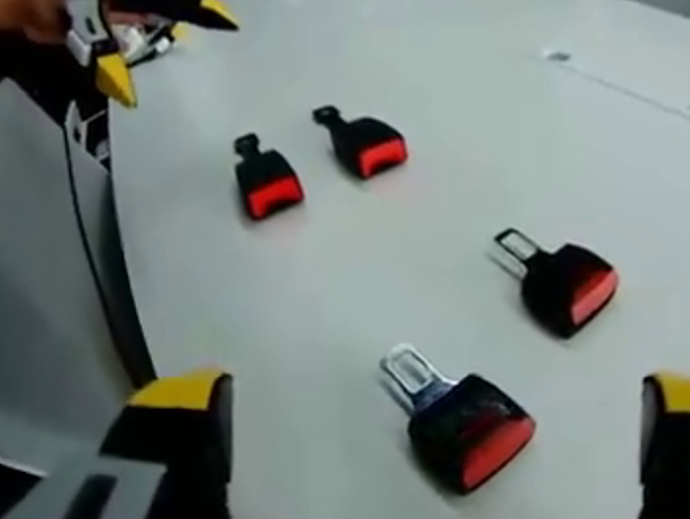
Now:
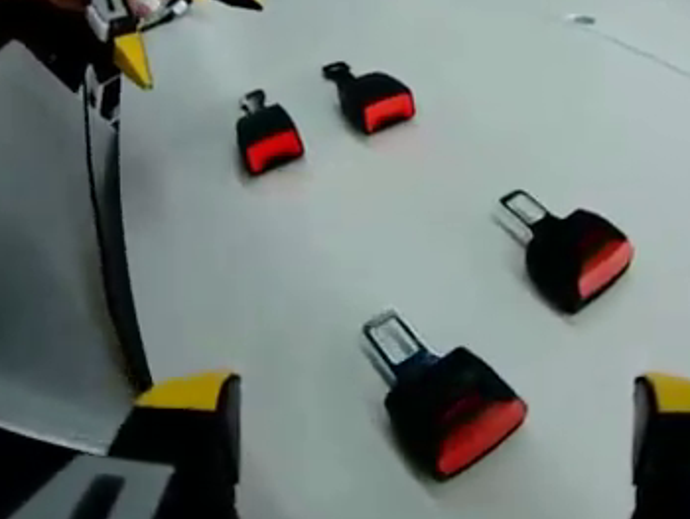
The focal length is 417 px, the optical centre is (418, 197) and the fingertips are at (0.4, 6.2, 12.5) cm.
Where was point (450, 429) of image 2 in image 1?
[468, 447]
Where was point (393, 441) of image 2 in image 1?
[415, 462]
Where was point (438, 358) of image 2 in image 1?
[452, 385]
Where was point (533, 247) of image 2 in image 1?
[527, 280]
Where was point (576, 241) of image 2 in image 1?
[567, 273]
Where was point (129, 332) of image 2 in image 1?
[143, 379]
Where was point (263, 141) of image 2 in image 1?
[263, 187]
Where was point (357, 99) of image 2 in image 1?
[351, 144]
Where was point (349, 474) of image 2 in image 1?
[374, 494]
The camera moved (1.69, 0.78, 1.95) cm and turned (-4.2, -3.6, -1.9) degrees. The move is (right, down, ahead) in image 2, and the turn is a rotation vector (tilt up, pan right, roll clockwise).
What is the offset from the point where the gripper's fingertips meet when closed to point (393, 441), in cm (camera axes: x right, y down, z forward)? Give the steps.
Match in image 1: (415, 462)
Lens distortion: large, but it has little effect on this depth
Corrected for the turn = (415, 462) rotated by (4.2, 3.6, 1.9) degrees = (433, 421)
Shift in x = 433 − 393 = 40 px
Pixels from centre = 433 − 418 = 15 px
Depth = (focal length × move right − pixels from centre × move ahead) ÷ shift = (417 × 1.69 − 15 × 1.95) ÷ 40 = (704.73 − 29.25) ÷ 40 = 675.48 ÷ 40 = 16.9 cm
Right of the camera ≈ -1.1 cm
Down from the camera ≈ 11.3 cm
Offset = (right, down, depth) − fingertips = (-1.1, 11.3, 16.9) − (0.4, 6.2, 12.5) = (-1.5, 5.1, 4.4) cm
Between the fingers? no
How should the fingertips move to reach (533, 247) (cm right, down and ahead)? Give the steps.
Match in image 1: (527, 280)
Lens distortion: small
Corrected for the turn = (527, 280) rotated by (4.2, 3.6, 1.9) degrees = (552, 254)
Shift in x = 552 − 533 = 19 px
Pixels from centre = 552 − 418 = 134 px
Depth = (focal length × move right − pixels from centre × move ahead) ÷ shift = (417 × 1.69 − 134 × 1.95) ÷ 19 = (704.73 − 261.3) ÷ 19 = 443.43 ÷ 19 = 23.3 cm
Right of the camera ≈ 6.7 cm
Down from the camera ≈ 2.9 cm
Offset = (right, down, depth) − fingertips = (6.7, 2.9, 23.3) − (0.4, 6.2, 12.5) = (6.3, -3.3, 10.8) cm
Between the fingers? no
